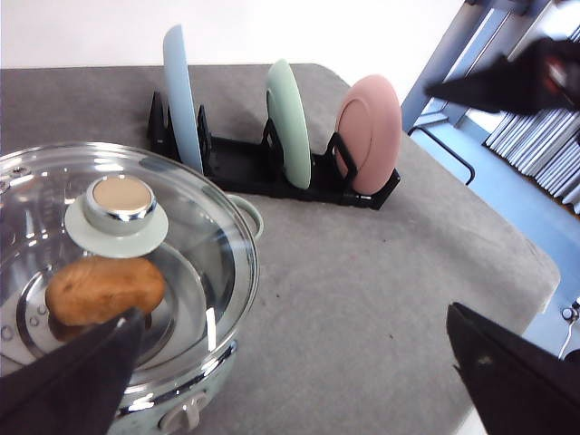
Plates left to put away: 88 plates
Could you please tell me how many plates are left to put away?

88 plates

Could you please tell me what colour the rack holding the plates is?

Black

Between the point at 248,318 and the green plate at 289,122, which is at greater depth?

the green plate at 289,122

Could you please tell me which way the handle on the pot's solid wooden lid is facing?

The lid is see-through, not solid wood.

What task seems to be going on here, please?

Something orange-brown seems to be being cooked in a covered pot.

